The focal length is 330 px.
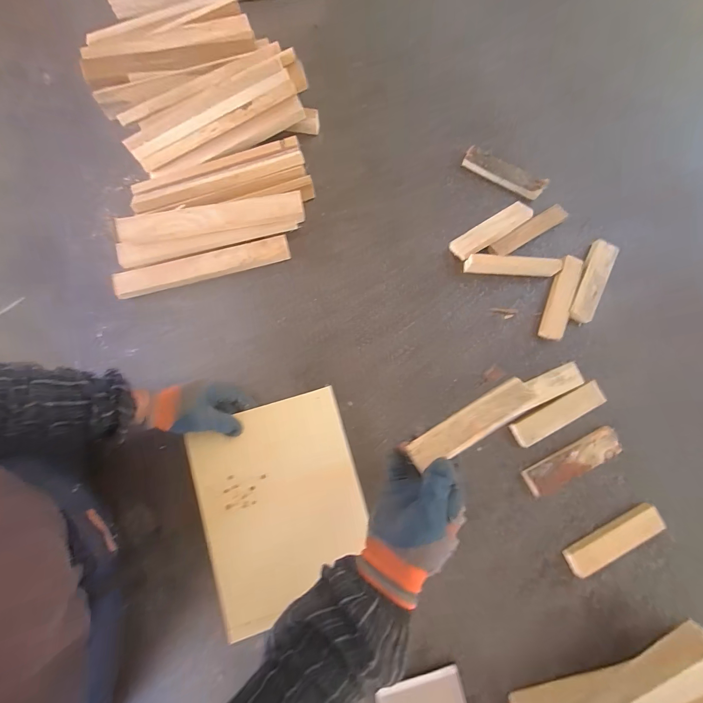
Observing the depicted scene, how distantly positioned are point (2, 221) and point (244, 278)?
1.952 metres

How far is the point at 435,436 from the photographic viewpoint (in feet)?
1.222

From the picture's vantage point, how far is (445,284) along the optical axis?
59.4 cm

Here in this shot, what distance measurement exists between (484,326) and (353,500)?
36.5cm

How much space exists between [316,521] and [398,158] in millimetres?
664

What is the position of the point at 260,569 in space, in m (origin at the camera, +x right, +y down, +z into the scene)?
(-0.134, 0.323, 0.493)

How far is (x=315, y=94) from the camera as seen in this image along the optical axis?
0.648m

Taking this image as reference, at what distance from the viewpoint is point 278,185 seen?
577 millimetres

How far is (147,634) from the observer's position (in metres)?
0.489

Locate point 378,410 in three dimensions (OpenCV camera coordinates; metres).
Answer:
(0.044, 0.097, 0.550)

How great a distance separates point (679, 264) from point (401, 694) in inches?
33.95

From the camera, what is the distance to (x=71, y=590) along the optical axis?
0.969ft

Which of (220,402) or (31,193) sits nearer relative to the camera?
(220,402)

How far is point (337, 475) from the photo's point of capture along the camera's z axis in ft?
1.720

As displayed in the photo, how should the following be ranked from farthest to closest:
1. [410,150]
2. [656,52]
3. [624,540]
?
1. [656,52]
2. [410,150]
3. [624,540]

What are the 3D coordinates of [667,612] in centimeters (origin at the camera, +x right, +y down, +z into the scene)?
(46.1, 38.2, 48.7)

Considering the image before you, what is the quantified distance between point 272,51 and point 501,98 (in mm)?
444

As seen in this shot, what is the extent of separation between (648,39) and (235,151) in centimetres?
94.2

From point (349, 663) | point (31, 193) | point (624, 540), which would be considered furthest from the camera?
point (31, 193)

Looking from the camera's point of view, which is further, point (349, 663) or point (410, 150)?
point (410, 150)

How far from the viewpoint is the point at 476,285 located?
596mm

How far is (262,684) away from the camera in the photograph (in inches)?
11.84
